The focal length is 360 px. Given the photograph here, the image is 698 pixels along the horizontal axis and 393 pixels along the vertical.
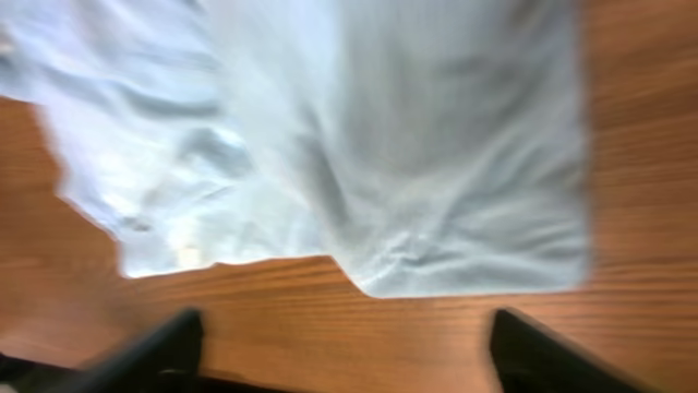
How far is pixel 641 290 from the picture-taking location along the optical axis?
0.194m

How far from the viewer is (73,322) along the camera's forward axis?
0.492 m

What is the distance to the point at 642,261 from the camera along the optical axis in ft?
0.602

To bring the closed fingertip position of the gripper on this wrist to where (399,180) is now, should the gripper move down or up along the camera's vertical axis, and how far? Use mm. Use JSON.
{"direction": "up", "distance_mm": 43}

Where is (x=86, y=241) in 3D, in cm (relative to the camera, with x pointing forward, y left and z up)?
(35.3, 26.1, -4.7)

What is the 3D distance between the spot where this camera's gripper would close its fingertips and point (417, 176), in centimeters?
11.9

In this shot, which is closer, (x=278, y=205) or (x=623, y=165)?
(x=623, y=165)

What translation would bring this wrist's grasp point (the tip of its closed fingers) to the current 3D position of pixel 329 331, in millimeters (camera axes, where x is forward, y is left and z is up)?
(213, 14, -84)

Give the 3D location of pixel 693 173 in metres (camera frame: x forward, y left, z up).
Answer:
(0.154, -0.153, 0.010)

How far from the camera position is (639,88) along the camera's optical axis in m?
0.143

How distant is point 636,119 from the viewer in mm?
150

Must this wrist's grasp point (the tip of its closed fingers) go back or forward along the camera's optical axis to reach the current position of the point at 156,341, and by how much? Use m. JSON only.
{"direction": "back", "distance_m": 0.025}

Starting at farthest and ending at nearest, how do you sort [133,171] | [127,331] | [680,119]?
[127,331] > [133,171] > [680,119]

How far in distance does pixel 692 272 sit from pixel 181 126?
0.951ft

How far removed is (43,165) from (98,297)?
19.1 centimetres

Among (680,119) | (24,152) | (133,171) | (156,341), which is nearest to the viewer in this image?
(156,341)

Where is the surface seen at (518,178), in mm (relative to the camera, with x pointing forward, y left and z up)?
(180, -88, 8)

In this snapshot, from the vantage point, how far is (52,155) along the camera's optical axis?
11.42 inches

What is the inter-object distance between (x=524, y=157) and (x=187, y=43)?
179 mm

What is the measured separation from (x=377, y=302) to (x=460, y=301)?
0.201 feet

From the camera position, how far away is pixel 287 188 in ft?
0.757

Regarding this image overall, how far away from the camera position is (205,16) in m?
0.177

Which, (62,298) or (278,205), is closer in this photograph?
(278,205)

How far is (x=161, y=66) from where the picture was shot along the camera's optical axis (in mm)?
192

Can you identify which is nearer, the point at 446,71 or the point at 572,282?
the point at 446,71

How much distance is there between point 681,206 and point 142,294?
44.5 cm

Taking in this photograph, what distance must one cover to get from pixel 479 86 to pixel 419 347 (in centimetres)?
20.9
